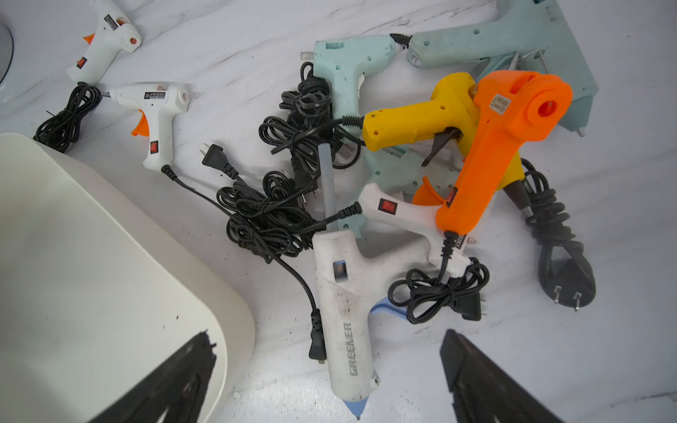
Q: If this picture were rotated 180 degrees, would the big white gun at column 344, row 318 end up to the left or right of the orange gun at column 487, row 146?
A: right
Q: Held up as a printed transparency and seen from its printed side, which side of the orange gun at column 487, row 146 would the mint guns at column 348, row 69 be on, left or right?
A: left
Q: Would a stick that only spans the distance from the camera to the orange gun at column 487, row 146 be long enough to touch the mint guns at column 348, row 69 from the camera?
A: no
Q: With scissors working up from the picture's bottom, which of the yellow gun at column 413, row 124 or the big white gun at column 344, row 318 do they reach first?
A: the big white gun
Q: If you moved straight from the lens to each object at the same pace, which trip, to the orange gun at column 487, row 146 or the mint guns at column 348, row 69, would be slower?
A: the mint guns
